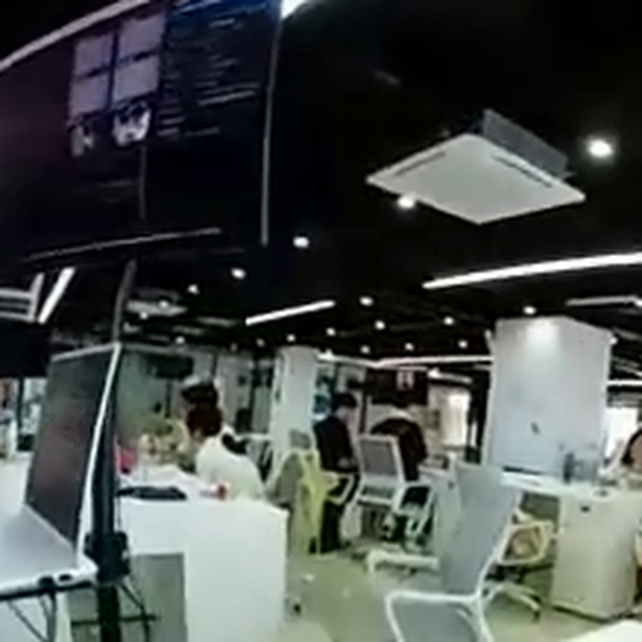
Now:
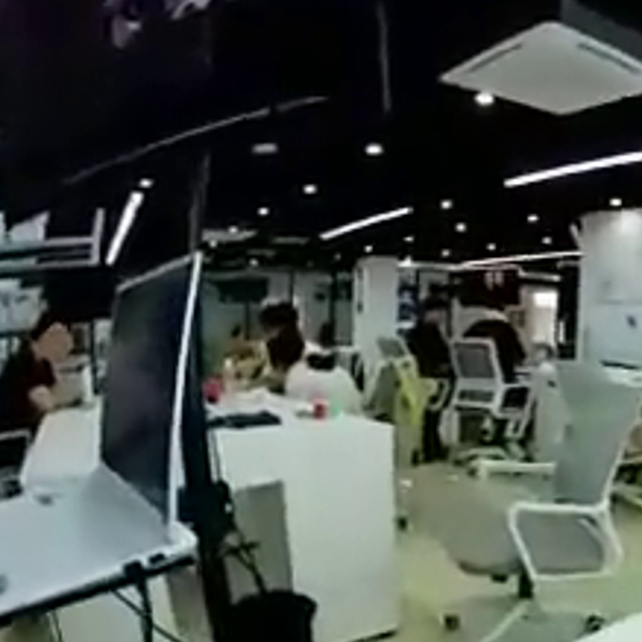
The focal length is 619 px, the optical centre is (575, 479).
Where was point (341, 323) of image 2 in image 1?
[259, 410]
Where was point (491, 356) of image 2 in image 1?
[393, 453]
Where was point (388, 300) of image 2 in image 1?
[306, 391]
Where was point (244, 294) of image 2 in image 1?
[169, 370]
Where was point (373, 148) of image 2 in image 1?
[301, 240]
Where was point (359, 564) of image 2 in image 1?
[249, 641]
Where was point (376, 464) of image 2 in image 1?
[271, 548]
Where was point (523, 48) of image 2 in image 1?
[445, 157]
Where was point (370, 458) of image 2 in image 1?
[266, 542]
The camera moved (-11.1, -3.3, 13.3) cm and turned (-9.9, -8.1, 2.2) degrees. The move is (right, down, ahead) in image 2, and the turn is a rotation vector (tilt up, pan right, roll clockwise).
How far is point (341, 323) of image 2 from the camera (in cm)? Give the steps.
Same point in image 1: (259, 410)
Lens distortion: too large to triangulate
Estimated depth ~ 463.3 cm
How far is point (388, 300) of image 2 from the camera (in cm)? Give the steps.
Same point in image 1: (306, 391)
Lens distortion: too large to triangulate
Estimated depth ~ 444.1 cm
